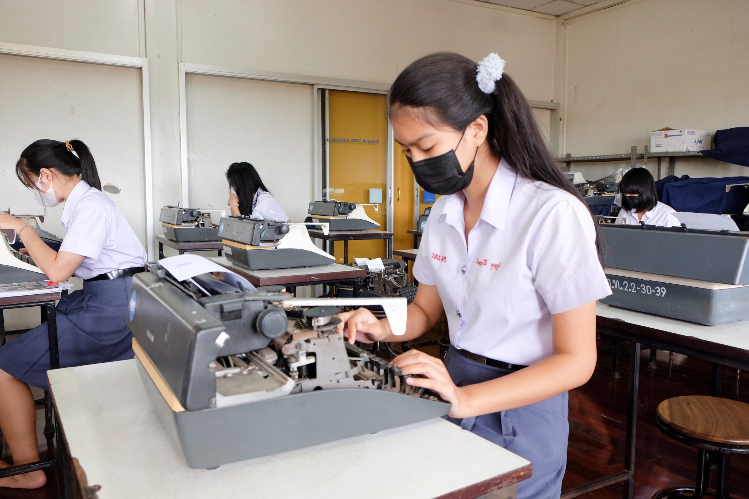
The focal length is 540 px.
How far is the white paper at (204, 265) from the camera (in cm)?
89.4
